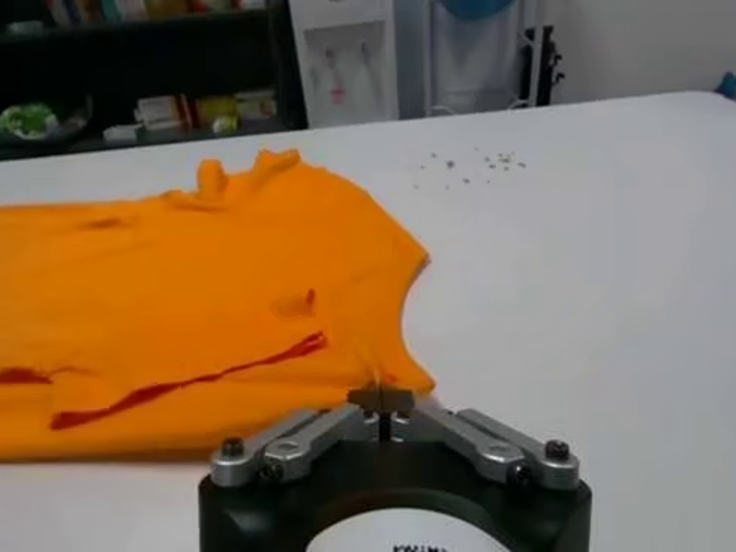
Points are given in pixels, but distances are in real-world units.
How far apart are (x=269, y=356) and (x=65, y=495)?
12.3cm

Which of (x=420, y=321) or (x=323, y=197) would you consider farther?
(x=323, y=197)

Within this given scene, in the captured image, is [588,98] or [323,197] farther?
[588,98]

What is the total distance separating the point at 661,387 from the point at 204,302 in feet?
0.946

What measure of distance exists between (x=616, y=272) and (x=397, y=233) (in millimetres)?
160

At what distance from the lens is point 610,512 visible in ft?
0.680

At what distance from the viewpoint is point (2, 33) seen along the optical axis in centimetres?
165.8

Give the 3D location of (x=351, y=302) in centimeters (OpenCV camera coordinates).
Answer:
(-1.1, 1.8, 33.3)

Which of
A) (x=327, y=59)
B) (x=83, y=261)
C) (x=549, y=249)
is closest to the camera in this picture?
(x=549, y=249)

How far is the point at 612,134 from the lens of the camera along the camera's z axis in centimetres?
53.6

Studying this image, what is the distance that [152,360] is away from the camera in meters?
0.302

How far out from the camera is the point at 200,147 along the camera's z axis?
0.629m

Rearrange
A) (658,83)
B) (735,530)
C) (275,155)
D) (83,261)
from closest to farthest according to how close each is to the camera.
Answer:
(735,530) → (83,261) → (275,155) → (658,83)

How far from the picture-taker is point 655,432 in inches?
9.30

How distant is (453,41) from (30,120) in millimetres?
1557

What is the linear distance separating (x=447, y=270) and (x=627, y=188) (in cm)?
19.8

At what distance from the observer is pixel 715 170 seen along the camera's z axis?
0.445m

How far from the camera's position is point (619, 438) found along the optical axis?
9.27 inches

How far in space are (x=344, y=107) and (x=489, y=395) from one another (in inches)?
57.82

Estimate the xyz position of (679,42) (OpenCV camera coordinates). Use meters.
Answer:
(1.124, -0.841, 1.791)

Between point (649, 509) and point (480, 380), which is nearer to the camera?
point (649, 509)

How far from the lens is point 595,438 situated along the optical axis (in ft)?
0.776

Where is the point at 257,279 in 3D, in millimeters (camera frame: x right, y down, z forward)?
(-84, 3, 367)
